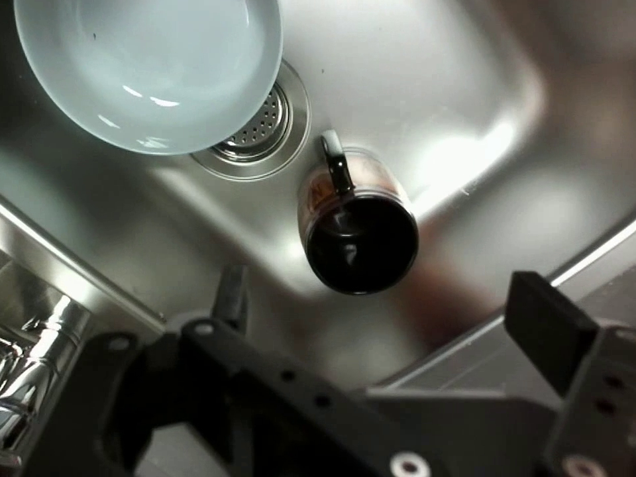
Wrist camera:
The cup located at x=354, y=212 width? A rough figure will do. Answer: 4 in
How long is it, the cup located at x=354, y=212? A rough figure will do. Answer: 6 in
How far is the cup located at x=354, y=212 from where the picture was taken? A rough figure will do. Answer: 15 in
